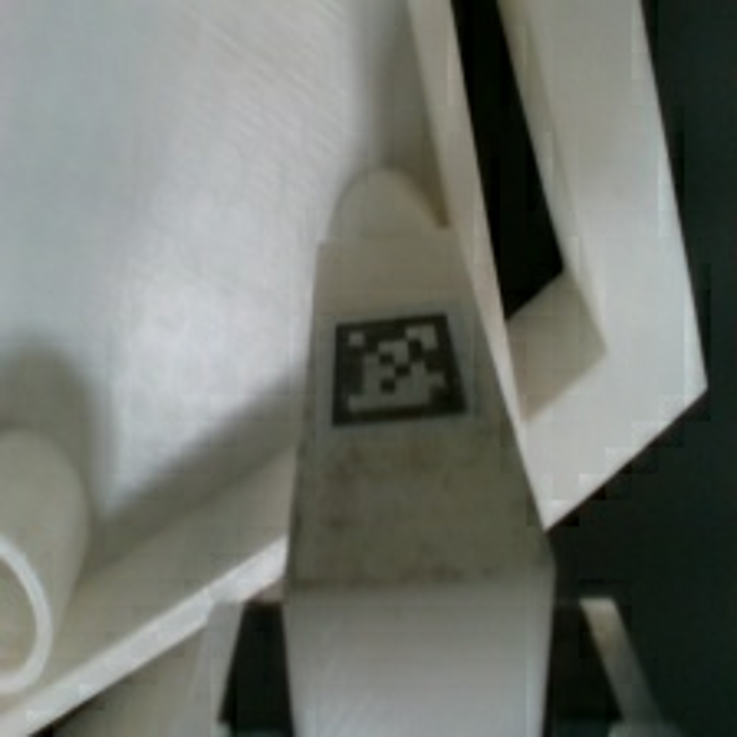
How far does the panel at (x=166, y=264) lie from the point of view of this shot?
roughly 13.6 cm
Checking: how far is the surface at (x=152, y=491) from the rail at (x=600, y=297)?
roughly 12.1 cm
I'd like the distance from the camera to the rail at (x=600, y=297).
roughly 11.6 cm
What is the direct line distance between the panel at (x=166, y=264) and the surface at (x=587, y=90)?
roughly 10.3 cm
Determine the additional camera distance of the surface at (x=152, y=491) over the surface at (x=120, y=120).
roughly 2.1 cm
